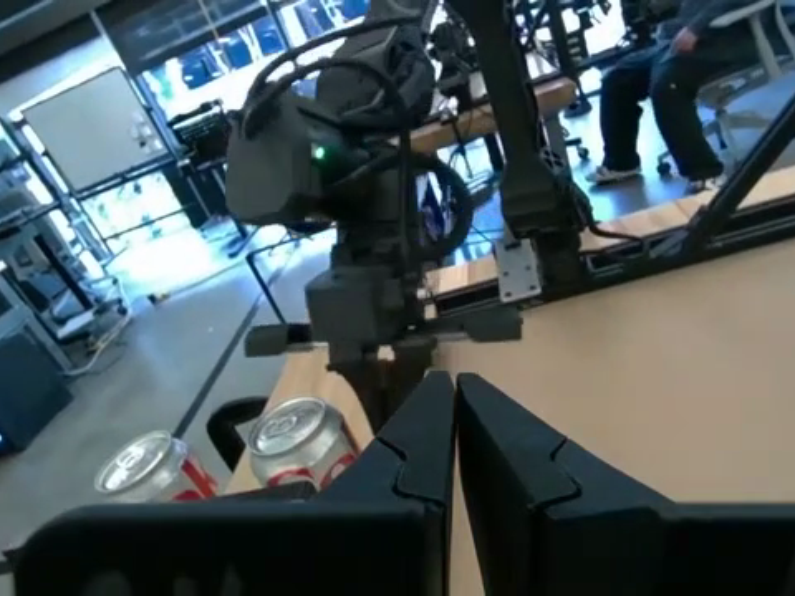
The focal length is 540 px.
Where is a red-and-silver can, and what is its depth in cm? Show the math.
Position in the image: (153, 472)
Endpoints: (101, 468), (198, 464)
Span in pixels = sqrt((198 - 101)**2 + (468 - 464)**2) = 97 px
Actual span ~ 6.5 cm
Distance = focal length * actual span / span in pixels = 540 * 6.5 / 97 = 36.2 cm
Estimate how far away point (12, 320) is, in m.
2.819
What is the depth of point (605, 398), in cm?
49.5
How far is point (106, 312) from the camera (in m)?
3.642
